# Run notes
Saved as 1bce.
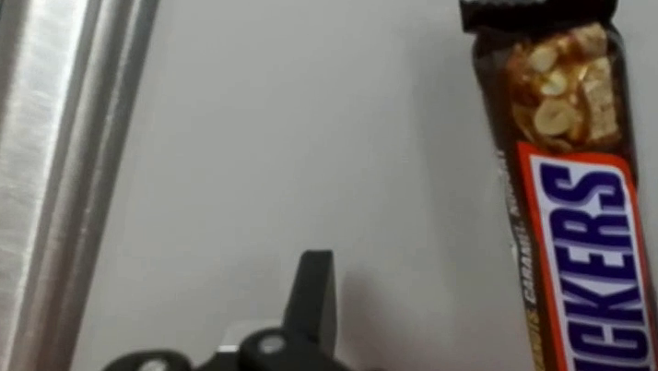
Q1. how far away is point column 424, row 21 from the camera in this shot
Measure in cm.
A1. 15.9 cm

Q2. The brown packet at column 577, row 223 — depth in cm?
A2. 14.3 cm

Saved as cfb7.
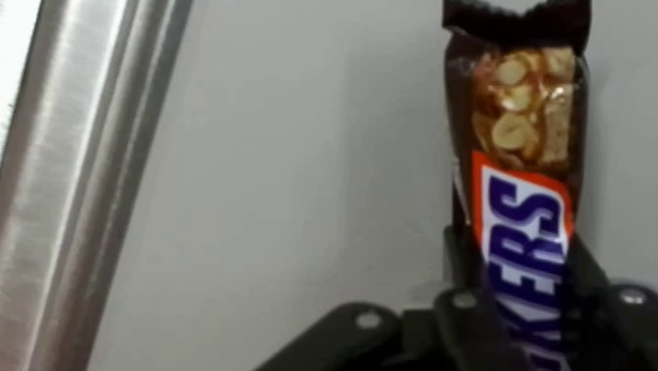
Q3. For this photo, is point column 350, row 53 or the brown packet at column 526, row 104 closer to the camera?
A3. the brown packet at column 526, row 104

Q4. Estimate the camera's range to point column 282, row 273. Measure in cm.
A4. 18.5 cm

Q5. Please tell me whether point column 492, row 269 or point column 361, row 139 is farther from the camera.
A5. point column 361, row 139

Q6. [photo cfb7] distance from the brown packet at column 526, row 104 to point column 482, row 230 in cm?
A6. 2.9 cm

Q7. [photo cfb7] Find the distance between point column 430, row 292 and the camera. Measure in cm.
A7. 18.0 cm

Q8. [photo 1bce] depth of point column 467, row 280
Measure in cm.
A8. 17.1 cm

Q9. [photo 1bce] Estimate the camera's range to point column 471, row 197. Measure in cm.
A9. 16.6 cm

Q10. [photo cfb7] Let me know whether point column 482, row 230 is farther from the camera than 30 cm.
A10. no

